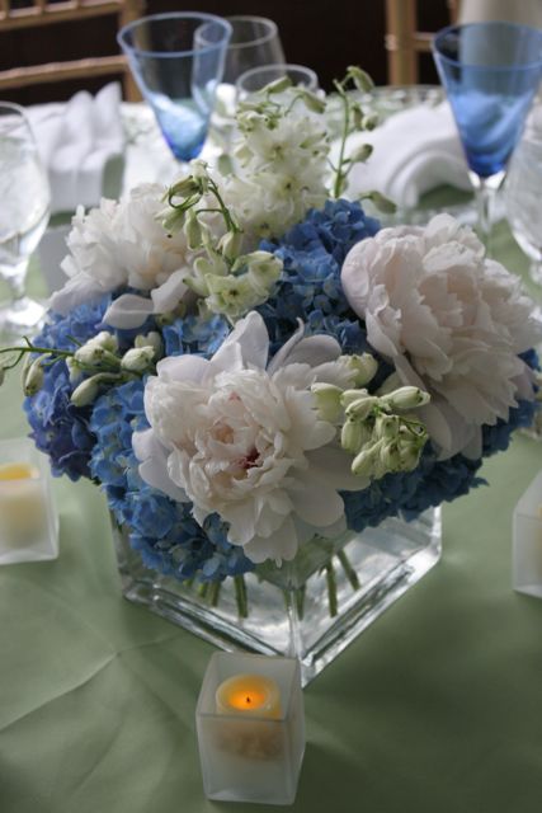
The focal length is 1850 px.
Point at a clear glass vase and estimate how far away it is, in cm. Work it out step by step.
Position in the image: (293, 592)
Opposite edges: (126, 597), (438, 559)
Span in pixels = √((438 - 126)² + (597 - 559)²) = 314 px
Physical span ≈ 19.0 cm
Depth = focal length × physical span / span in pixels = 1850 × 19.0 / 314 = 111.9 cm
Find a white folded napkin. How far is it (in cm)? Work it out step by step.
Position in the image: (80, 146)
Opposite edges: (72, 210), (88, 93)
Span in pixels = √((88 - 72)² + (210 - 93)²) = 118 px
Physical span ≈ 10.3 cm
Depth = focal length × physical span / span in pixels = 1850 × 10.3 / 118 = 161.5 cm
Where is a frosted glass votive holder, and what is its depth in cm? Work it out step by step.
Position in the image: (251, 734)
Opposite edges: (250, 654), (253, 802)
Span in pixels = √((253 - 250)² + (802 - 654)²) = 148 px
Physical span ≈ 7.9 cm
Depth = focal length × physical span / span in pixels = 1850 × 7.9 / 148 = 98.8 cm
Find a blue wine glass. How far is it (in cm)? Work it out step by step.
Position in the image: (178, 73)
Opposite edges: (170, 14), (189, 159)
Span in pixels = √((189 - 170)² + (159 - 14)²) = 146 px
Physical span ≈ 11.7 cm
Depth = focal length × physical span / span in pixels = 1850 × 11.7 / 146 = 148.3 cm
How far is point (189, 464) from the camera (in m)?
0.932
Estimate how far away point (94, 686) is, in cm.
108.4
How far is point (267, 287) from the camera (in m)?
0.975
